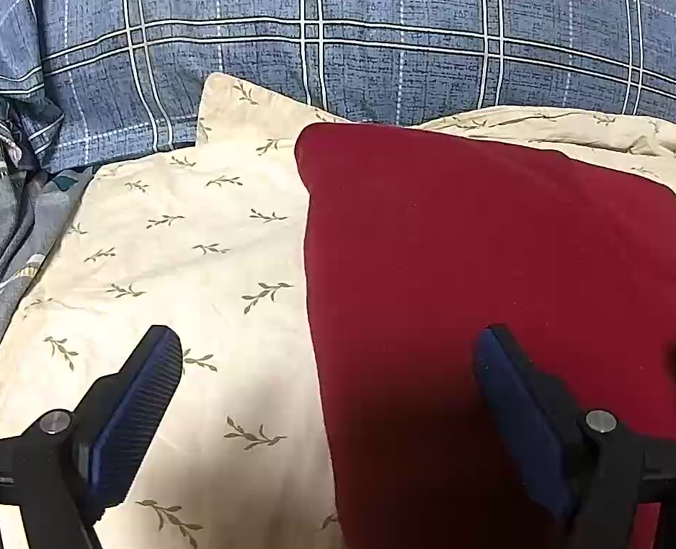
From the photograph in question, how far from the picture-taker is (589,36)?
1.002ft

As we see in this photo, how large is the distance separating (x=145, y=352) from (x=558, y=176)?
0.181 meters

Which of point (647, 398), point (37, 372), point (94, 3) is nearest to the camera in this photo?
point (647, 398)

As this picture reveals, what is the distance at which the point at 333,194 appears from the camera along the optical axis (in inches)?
6.98

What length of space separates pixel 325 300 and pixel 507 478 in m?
0.082

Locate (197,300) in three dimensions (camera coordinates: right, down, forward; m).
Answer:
(-0.068, 0.014, 0.207)

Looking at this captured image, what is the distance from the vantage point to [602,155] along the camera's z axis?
0.324 metres

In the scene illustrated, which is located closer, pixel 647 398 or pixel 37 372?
pixel 647 398

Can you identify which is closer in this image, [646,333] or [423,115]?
[646,333]

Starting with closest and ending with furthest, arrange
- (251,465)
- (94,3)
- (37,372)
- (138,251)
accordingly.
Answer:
(251,465)
(37,372)
(138,251)
(94,3)

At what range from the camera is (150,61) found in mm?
307

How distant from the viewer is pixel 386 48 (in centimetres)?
31.4

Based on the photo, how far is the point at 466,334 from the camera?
0.134 metres

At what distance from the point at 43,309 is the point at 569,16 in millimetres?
447

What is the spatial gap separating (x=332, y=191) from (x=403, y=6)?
220 mm

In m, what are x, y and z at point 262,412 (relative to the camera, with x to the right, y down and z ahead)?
(-0.029, 0.055, 0.168)

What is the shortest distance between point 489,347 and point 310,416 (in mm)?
84

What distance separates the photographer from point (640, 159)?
33.0 centimetres

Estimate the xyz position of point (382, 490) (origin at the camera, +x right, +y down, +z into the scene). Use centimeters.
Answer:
(1.2, 6.0, 11.2)

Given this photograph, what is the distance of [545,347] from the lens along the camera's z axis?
129 mm

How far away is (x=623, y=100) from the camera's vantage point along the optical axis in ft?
1.088

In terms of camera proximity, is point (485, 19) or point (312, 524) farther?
point (485, 19)

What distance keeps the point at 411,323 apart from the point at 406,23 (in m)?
0.271
